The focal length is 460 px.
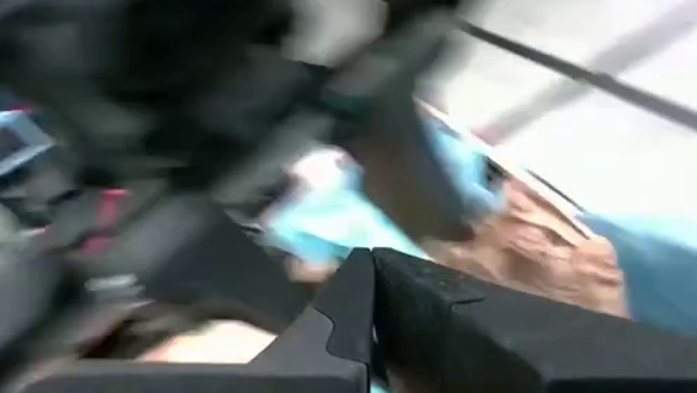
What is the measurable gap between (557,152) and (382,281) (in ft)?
5.382

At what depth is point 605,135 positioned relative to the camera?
1.537 metres

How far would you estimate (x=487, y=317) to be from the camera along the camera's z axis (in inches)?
2.43

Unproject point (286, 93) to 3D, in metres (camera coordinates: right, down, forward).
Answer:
(-0.017, -0.028, 0.122)

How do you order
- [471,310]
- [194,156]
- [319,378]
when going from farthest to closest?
[194,156], [471,310], [319,378]

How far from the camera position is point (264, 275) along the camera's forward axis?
0.341 ft

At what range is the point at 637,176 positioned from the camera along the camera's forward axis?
1.388 meters

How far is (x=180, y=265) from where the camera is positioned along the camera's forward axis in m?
0.096

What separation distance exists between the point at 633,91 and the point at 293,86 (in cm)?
183.5

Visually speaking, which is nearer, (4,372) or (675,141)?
(4,372)

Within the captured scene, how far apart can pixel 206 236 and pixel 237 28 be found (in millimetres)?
51

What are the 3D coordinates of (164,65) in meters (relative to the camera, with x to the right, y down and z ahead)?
(-0.043, -0.031, 0.103)

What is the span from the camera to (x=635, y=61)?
171.4cm

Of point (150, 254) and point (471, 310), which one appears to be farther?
point (150, 254)

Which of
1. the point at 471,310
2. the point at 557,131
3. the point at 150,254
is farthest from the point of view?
the point at 557,131

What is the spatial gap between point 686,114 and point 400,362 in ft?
5.781

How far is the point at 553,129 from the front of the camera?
64.63 inches

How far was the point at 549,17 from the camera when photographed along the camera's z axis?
2.112 meters

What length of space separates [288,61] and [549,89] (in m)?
1.897

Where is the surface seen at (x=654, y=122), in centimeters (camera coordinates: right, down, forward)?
(98.5, -23.8, 149.4)

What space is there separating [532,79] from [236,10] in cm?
197.8

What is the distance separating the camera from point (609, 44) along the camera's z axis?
183.0cm

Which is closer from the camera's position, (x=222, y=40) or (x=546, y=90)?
(x=222, y=40)
